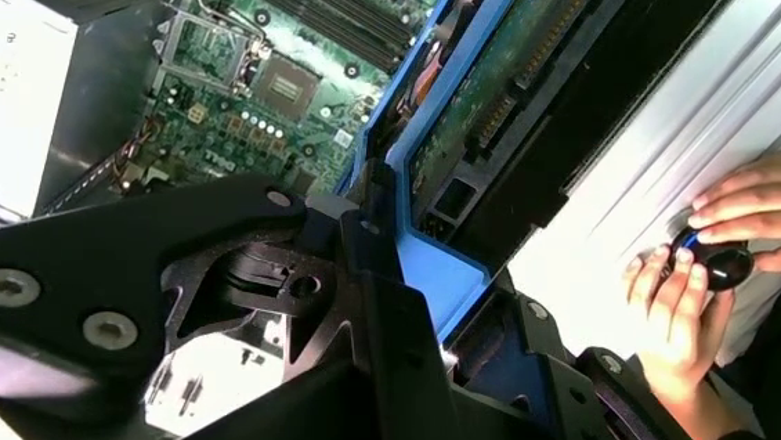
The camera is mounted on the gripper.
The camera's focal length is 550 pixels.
Prompt: How far does the camera sit from the processor chip at <286, 86>? Roughly is fine.
Response: About 42 cm

Prompt: How about the processor chip at <286, 86>, does it exceed 2 cm across?
Response: Yes

